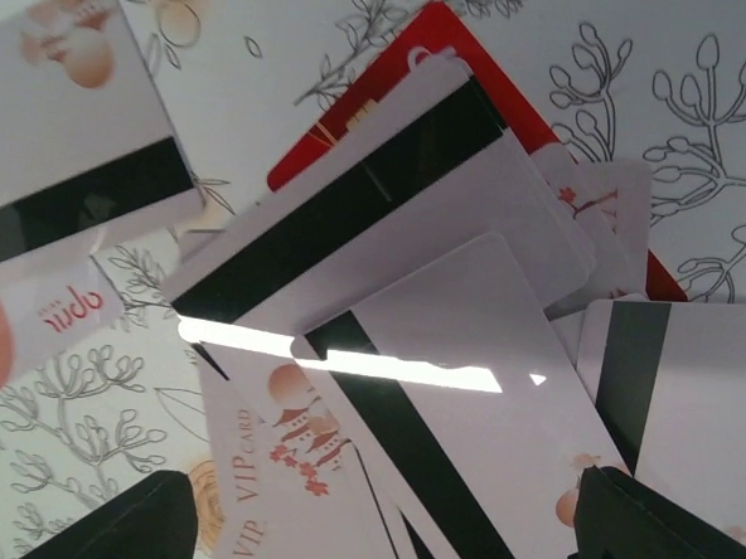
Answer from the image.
Compute the left/right, up/down and forward/back components of the move to the pale credit cards @ <436, 227>, in the hand frame. Use m.
Answer:
0.009 m to the right, 0.036 m up, 0.044 m forward
Project the fingertip-to-red card @ <398, 73> vector onto the approach axis: how long is it? Use m.
Answer:
0.051 m
need the TCP aimed at the red card @ <398, 73>, camera frame up or down?
Answer:
Up
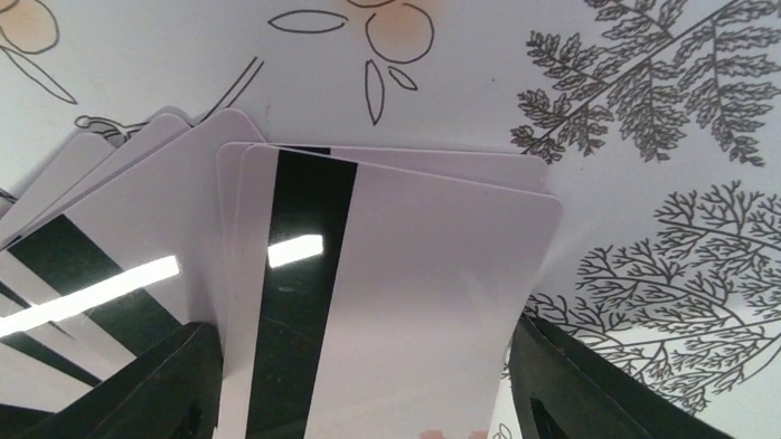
Compute the left/right, up/down and forward/back components of the move to the top striped card @ <388, 284>, in the hand frame. Use m.
Answer:
0.003 m to the right, 0.015 m up, 0.001 m forward
